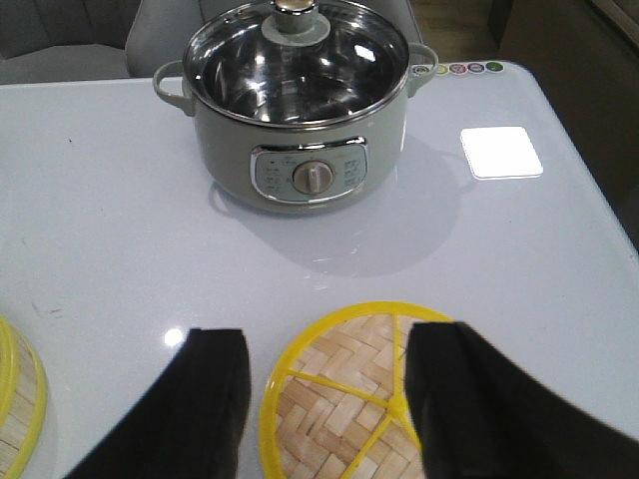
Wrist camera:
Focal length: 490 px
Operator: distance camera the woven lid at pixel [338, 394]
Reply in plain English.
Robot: From where the picture was taken, the woven lid at pixel [338, 394] is about 406 millimeters away.
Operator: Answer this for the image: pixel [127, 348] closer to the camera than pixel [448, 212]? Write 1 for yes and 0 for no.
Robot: 1
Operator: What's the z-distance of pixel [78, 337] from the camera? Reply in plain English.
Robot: Measured from the camera, pixel [78, 337] is 477 millimeters away.
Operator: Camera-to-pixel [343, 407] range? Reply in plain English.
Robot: From the lens, pixel [343, 407] is about 398 millimeters away.
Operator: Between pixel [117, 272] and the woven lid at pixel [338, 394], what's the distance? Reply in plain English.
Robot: Between pixel [117, 272] and the woven lid at pixel [338, 394], the distance is 273 millimeters.
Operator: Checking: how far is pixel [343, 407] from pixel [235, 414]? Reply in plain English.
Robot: The actual distance between pixel [343, 407] and pixel [235, 414] is close to 321 millimeters.
